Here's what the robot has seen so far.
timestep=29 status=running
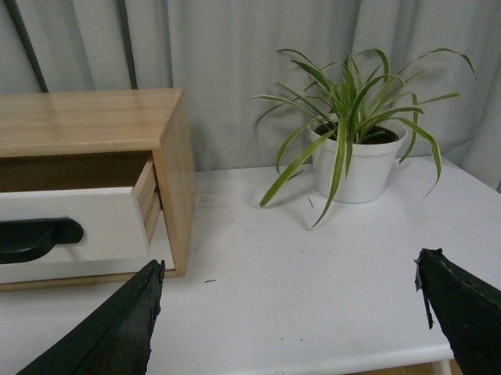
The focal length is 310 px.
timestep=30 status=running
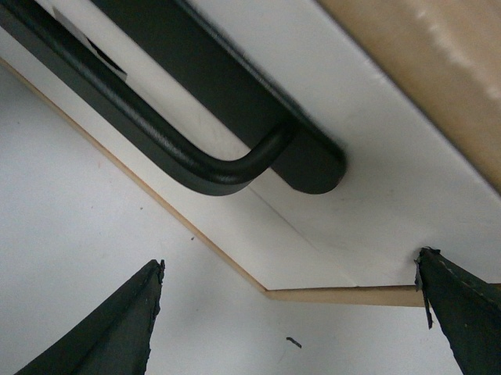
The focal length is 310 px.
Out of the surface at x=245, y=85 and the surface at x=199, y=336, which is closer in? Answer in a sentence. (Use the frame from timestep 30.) That would be the surface at x=245, y=85.
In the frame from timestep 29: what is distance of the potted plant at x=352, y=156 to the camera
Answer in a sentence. It's roughly 522mm from the lens.
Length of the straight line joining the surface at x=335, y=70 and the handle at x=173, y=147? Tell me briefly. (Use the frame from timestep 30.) approx 41mm
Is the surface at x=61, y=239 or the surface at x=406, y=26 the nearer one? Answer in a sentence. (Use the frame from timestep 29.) Pretty sure it's the surface at x=61, y=239.
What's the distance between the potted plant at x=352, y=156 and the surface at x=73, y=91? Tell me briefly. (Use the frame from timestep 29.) Somewhere around 521mm.
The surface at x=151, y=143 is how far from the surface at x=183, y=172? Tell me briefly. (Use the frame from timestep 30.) About 11mm apart.
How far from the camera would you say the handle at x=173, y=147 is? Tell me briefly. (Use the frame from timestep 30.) Depth: 76mm.
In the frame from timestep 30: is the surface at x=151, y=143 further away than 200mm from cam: No.
